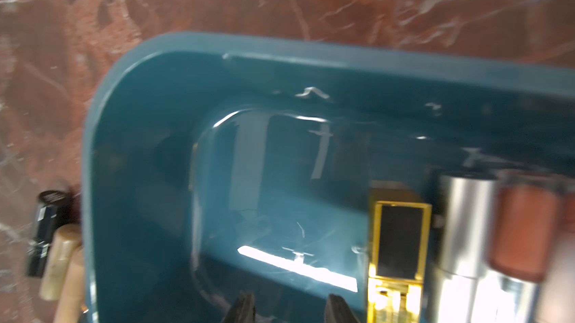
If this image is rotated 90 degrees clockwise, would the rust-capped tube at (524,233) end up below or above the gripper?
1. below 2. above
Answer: 1. below
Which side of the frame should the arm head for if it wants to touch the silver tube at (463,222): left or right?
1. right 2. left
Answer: 1. right
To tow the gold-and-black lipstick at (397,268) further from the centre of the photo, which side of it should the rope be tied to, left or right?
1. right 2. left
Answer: 1. right
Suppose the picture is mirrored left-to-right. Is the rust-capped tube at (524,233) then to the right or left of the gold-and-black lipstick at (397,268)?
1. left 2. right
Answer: 1. left
